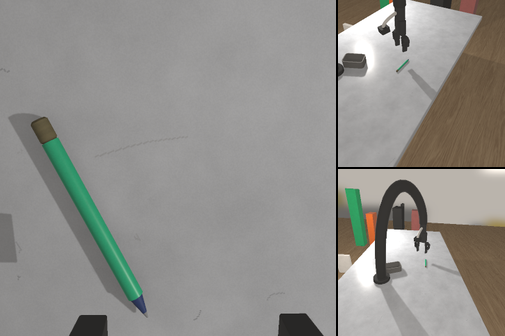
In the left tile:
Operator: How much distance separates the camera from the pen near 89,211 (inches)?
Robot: 7.0 inches
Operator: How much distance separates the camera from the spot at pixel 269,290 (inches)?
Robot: 7.6 inches
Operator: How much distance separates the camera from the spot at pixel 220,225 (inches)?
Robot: 7.3 inches
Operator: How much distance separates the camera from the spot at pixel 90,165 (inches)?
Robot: 7.1 inches
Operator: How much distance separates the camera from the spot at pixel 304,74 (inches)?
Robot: 6.8 inches
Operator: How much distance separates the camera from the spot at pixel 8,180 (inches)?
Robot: 7.2 inches
